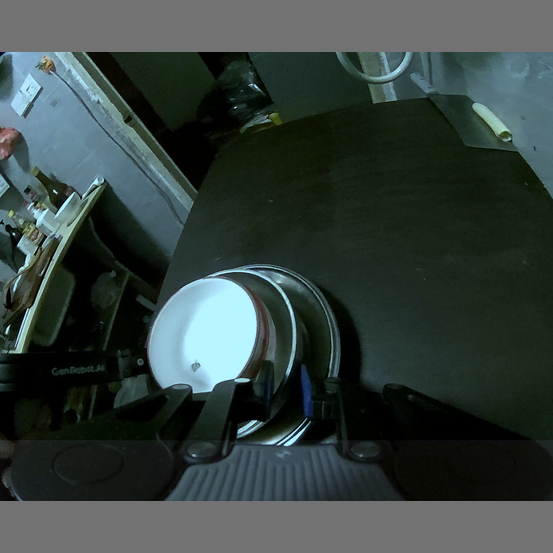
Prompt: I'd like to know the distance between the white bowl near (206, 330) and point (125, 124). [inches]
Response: 33.7

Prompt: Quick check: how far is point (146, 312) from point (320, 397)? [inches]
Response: 53.8

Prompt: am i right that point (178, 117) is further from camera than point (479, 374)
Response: Yep.

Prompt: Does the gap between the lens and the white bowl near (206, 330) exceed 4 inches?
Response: Yep.

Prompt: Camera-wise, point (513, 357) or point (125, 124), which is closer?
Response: point (513, 357)

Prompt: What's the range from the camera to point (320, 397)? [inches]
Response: 3.6

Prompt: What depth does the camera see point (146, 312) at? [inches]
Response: 50.4

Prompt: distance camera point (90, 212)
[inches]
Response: 33.8

